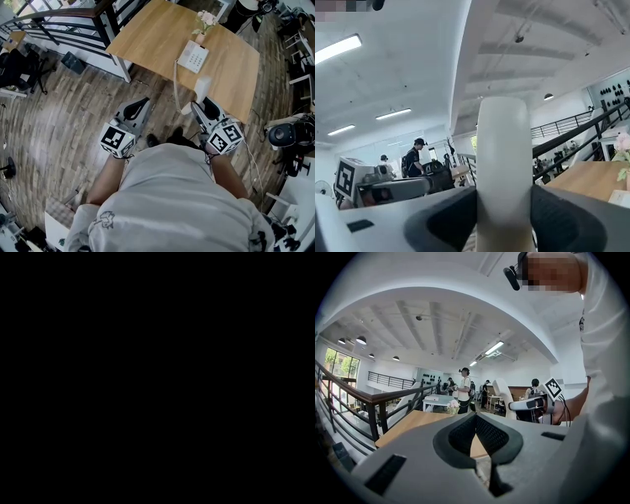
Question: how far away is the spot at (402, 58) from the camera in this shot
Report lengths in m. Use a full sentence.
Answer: Judging by eye, the spot at (402, 58) is 2.97 m from the camera.

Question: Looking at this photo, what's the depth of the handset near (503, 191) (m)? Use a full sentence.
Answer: The handset near (503, 191) appears at a camera distance of 0.08 m.

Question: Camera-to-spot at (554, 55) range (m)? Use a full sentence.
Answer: The spot at (554, 55) has a depth from the camera of 4.19 m.

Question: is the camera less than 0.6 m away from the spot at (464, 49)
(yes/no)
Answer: No

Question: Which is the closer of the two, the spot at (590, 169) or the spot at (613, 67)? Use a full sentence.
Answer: In the comparison between the spot at (590, 169) and the spot at (613, 67), the closer to the camera is the spot at (590, 169).

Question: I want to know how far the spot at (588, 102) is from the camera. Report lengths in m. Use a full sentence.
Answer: From the lens, the spot at (588, 102) is about 4.74 m away.

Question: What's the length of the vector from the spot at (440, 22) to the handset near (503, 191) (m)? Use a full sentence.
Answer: The vector from the spot at (440, 22) to the handset near (503, 191) has a length of 3.19 m.

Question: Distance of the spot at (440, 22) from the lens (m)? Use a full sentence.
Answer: The photo places the spot at (440, 22) at a depth of 2.28 m.

